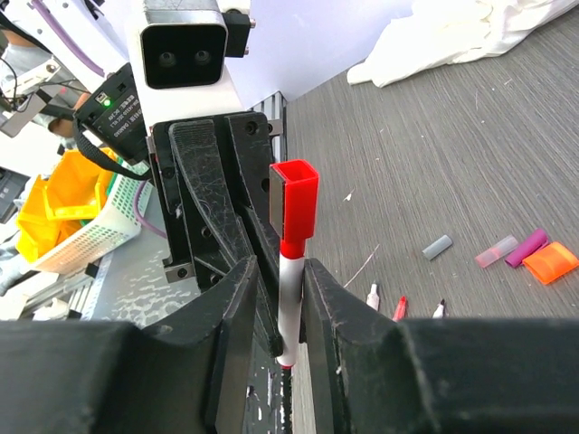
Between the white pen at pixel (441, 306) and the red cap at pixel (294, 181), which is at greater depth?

My answer is the white pen.

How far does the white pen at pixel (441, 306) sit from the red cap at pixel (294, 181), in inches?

About 11.5 inches, straight-line.

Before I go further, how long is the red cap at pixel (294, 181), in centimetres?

Around 3.4 centimetres, longest side.

